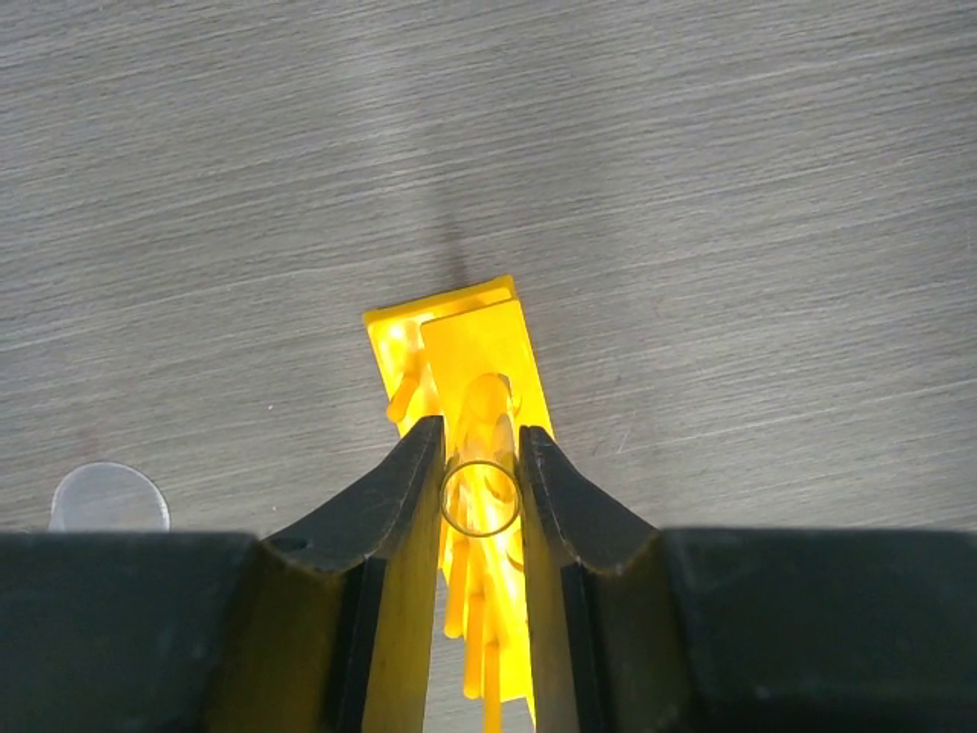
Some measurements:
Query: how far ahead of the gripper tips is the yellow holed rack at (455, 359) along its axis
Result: 6 cm more.
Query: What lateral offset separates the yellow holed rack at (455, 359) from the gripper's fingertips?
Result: About 1 cm to the left.
